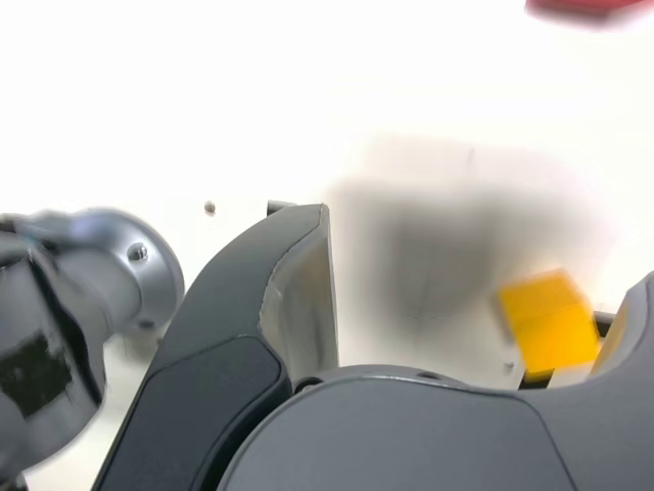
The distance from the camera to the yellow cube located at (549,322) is 0.216 metres.
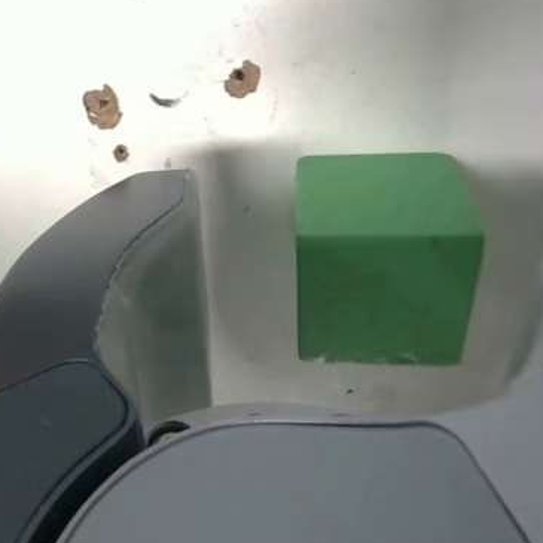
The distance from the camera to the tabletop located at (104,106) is 0.162 metres.
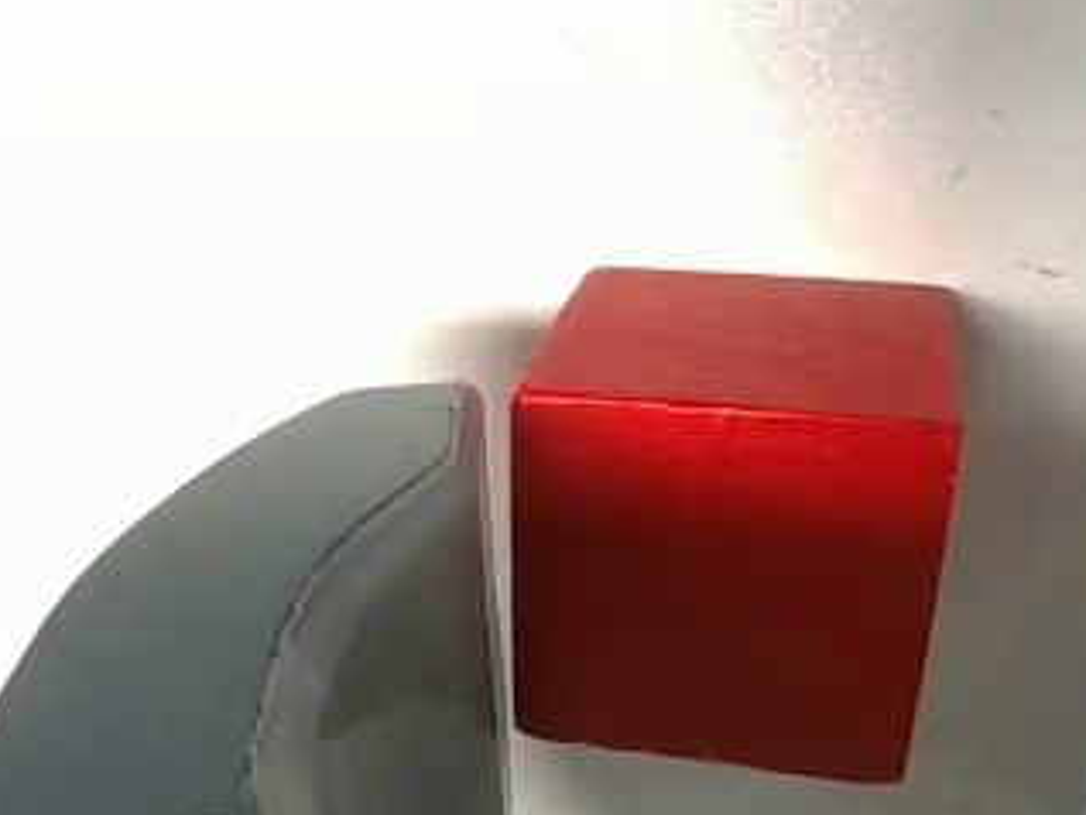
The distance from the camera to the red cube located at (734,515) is 0.121 metres.
